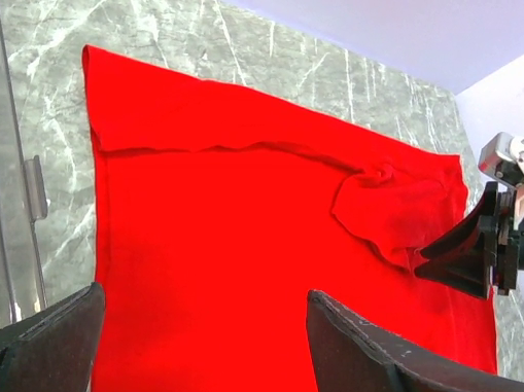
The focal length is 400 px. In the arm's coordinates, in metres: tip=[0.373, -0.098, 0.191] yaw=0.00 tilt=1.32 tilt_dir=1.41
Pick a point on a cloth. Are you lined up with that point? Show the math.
Cloth: at (243, 200)
Spot straight below the gripper: (82, 353)
Error right in the image: about 0.136 m
Error up in the image: about 0.164 m
Image right, in the arm's axes = (cos(yaw), sin(yaw)) = (cos(0.00), sin(0.00)) = (1.000, 0.000)
Image up, in the arm's axes = (-sin(yaw), cos(yaw)) = (0.000, 1.000)
Move = error right * image right + error up * image up = 0.136 * (1.000, 0.000) + 0.164 * (0.000, 1.000) = (0.136, 0.164) m
Target = tip + move = (0.373, -0.098) + (0.136, 0.164) = (0.509, 0.066) m
Length of the move = sqrt(0.136^2 + 0.164^2) = 0.213 m
Lined up (within 0.02 m)? 0.213 >= 0.02, so no
